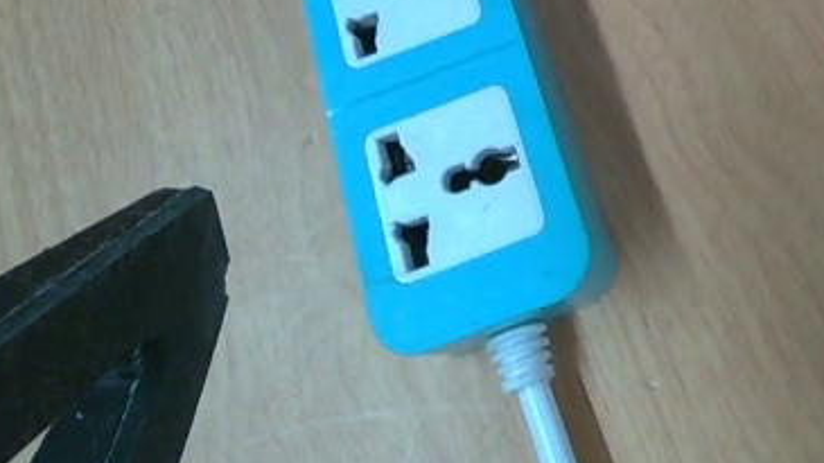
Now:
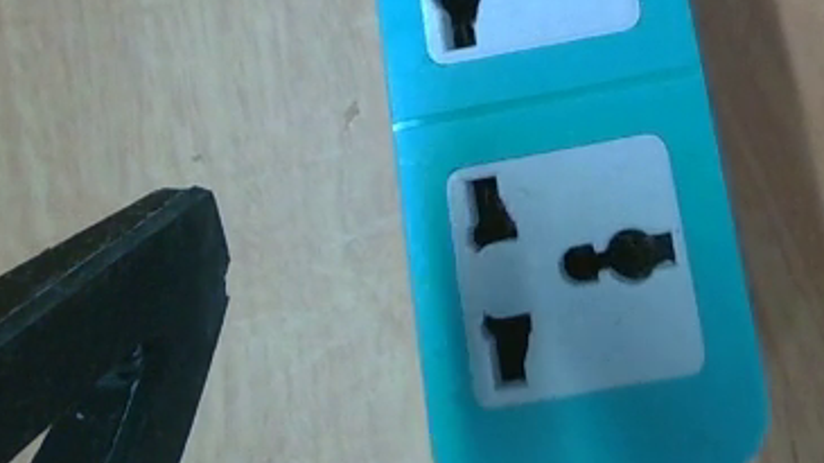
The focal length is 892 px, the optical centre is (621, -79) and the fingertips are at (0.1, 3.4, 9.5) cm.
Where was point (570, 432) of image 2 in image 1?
[460, 288]
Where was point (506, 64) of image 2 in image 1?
[398, 60]
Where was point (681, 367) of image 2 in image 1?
[529, 230]
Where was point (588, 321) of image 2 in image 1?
[465, 213]
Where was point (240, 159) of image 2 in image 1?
[229, 191]
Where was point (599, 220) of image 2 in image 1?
[467, 147]
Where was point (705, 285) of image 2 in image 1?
[539, 173]
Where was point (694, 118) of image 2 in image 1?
[521, 69]
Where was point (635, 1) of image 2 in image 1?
[477, 4]
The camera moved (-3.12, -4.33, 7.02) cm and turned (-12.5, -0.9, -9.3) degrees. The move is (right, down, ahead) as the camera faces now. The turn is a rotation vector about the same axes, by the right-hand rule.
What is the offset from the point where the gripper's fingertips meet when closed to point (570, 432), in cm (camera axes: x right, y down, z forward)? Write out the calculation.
In image 1: (460, 288)
Lens distortion: small
Without the rotation = (460, 288) rotated by (12.5, 0.9, 9.3) degrees = (445, 49)
Parallax in y = 49 - 432 = -383 px
Pixels from centre = 49 - (-79) = 128 px
Depth = (focal length × move down - pixels from centre × move ahead) / parallax = (892 × (-4.33) - 128 × 7.02) / (-383) = (-3862.36 - 898.56) / (-383) = -4760.92 / (-383) = 12.4 cm
Right of the camera = (x - centre x) × depth / focal length = (570 - 621) × 12.4 / 892 = -0.7 cm
Down from the camera = (y - centre y) × depth / focal length = (432 - (-79)) × 12.4 / 892 = 7.1 cm
Offset = (right, down, depth) - fingertips = (-0.7, 7.1, 12.4) - (0.1, 3.4, 9.5) = (-0.8, 3.7, 2.9) cm
Between the fingers? no
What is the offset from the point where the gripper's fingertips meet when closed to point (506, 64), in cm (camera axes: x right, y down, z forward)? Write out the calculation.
In image 1: (398, 60)
Lens distortion: small
Without the rotation = (398, 60) rotated by (12.5, 0.9, 9.3) degrees = (410, -171)
Parallax in y = -171 - 64 = -235 px
Pixels from centre = -171 - (-79) = -92 px
Depth = (focal length × move down - pixels from centre × move ahead) / parallax = (892 × (-4.33) - (-92) × 7.02) / (-235) = (-3862.36 - (-645.84)) / (-235) = -3216.52 / (-235) = 13.7 cm
Right of the camera = (x - centre x) × depth / focal length = (506 - 621) × 13.7 / 892 = -1.8 cm
Down from the camera = (y - centre y) × depth / focal length = (64 - (-79)) × 13.7 / 892 = 2.2 cm
Offset = (right, down, depth) - fingertips = (-1.8, 2.2, 13.7) - (0.1, 3.4, 9.5) = (-1.9, -1.2, 4.2) cm
Between the fingers? no
